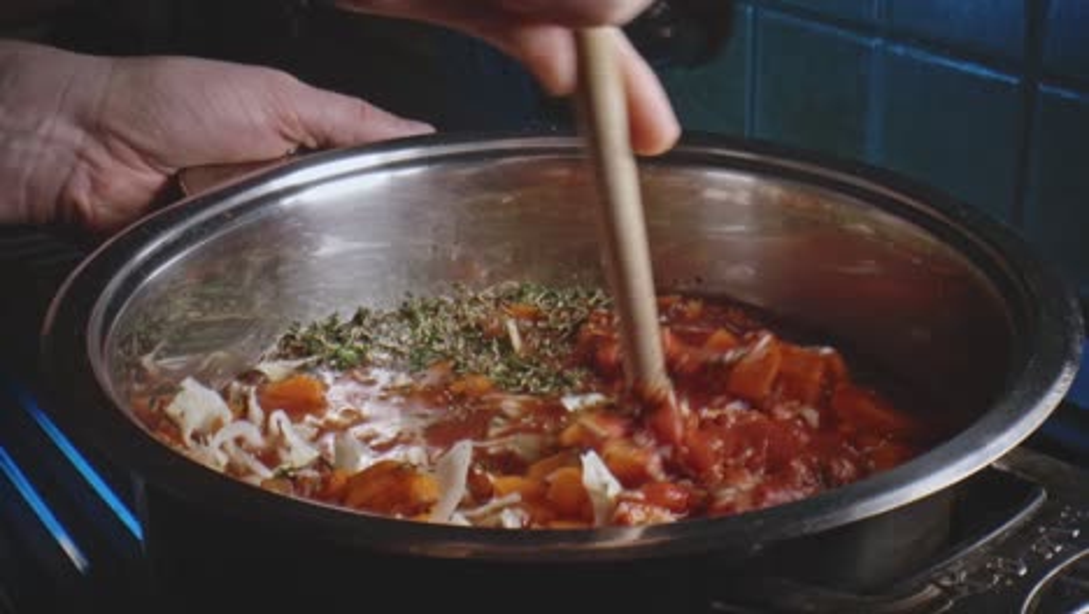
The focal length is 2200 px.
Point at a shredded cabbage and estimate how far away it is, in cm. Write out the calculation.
Location: (452, 480)
Opposite edges: (440, 522), (464, 440)
Size in the image = √((464 - 440)² + (522 - 440)²) = 85 px
Actual size ≈ 2.7 cm
Depth = focal length · actual size / size in the image = 2200 · 2.7 / 85 = 69.9 cm
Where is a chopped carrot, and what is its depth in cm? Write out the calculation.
Location: (392, 489)
Opposite edges: (345, 489), (438, 494)
Size in the image = √((438 - 345)² + (494 - 489)²) = 93 px
Actual size ≈ 2.8 cm
Depth = focal length · actual size / size in the image = 2200 · 2.8 / 93 = 66.2 cm
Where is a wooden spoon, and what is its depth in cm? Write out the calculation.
Location: (622, 210)
Opposite edges: (589, 29), (650, 391)
Size in the image = √((650 - 589)² + (391 - 29)²) = 367 px
Actual size ≈ 11.1 cm
Depth = focal length · actual size / size in the image = 2200 · 11.1 / 367 = 66.5 cm
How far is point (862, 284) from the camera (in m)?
0.811
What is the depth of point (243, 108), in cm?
89.3
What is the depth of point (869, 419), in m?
0.755
